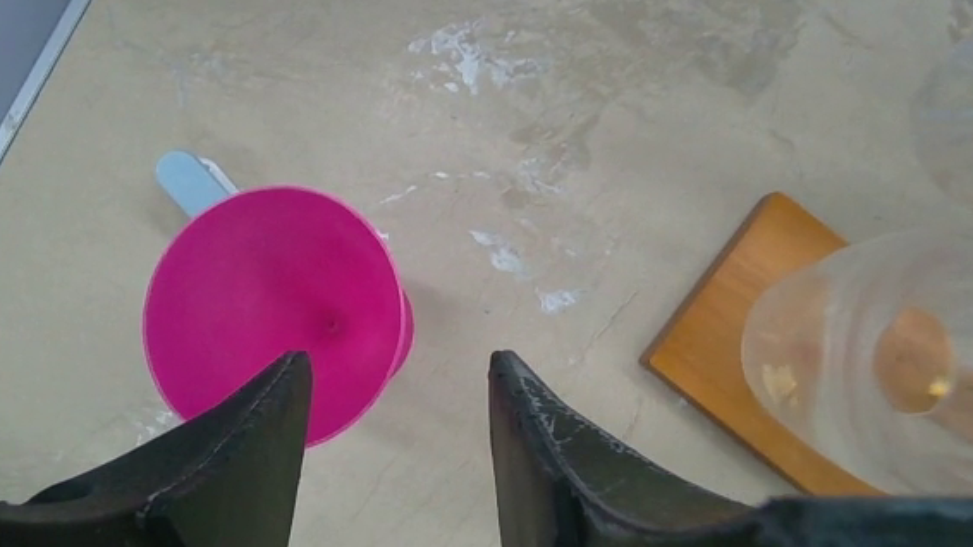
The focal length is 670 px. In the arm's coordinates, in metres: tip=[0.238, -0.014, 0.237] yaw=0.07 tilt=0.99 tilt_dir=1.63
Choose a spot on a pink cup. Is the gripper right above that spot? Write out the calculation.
Pink cup: pixel (277, 272)
Where the gripper would land: (414, 364)
Error right in the image ≈ -0.053 m
Error up in the image ≈ 0.037 m
Image right, in the arm's axes = (cos(yaw), sin(yaw)) = (cos(0.07), sin(0.07)) = (0.998, 0.070)
Image up, in the arm's axes = (-sin(yaw), cos(yaw)) = (-0.070, 0.998)
Move = error right × image right + error up × image up = -0.053 × (0.998, 0.070) + 0.037 × (-0.070, 0.998) = (-0.055, 0.033) m
New position = tip + move = (0.238, -0.014) + (-0.055, 0.033) = (0.183, 0.019) m
Length of the move = √((-0.055)² + 0.033²) = 0.064 m
Lined up (within 0.02 m)? 0.064 ≥ 0.02, so no
